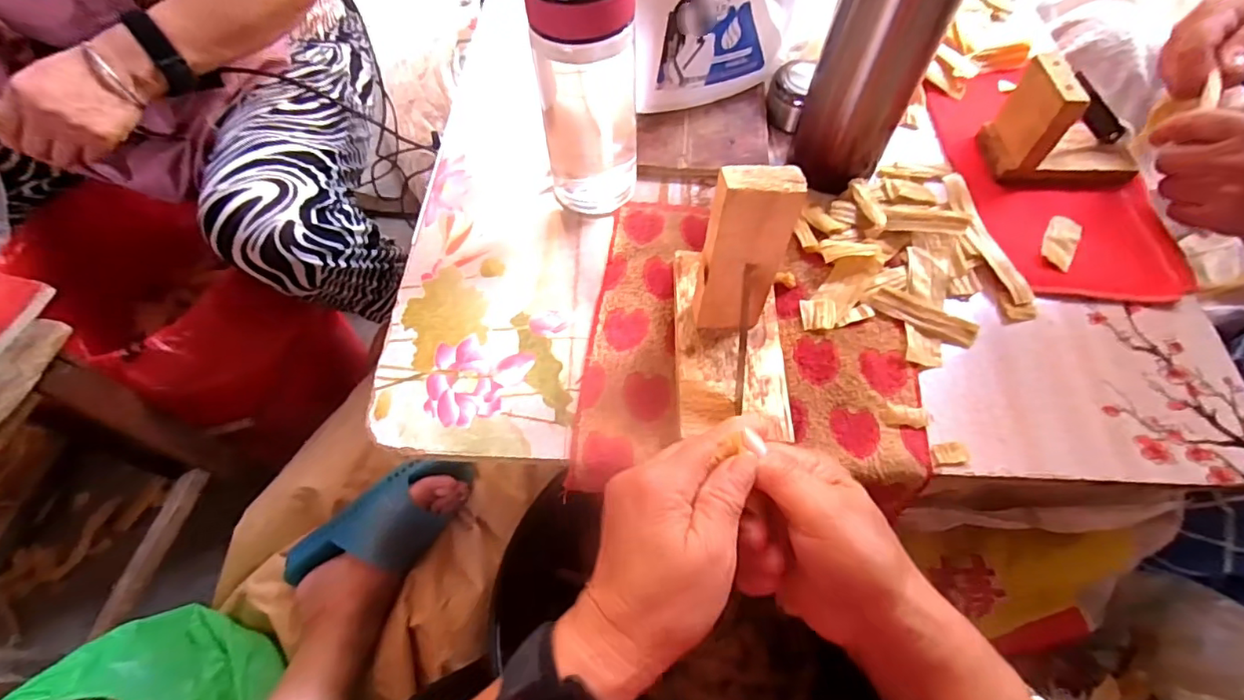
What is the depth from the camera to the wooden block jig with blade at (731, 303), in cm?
33.2
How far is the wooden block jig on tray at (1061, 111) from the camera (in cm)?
44.9
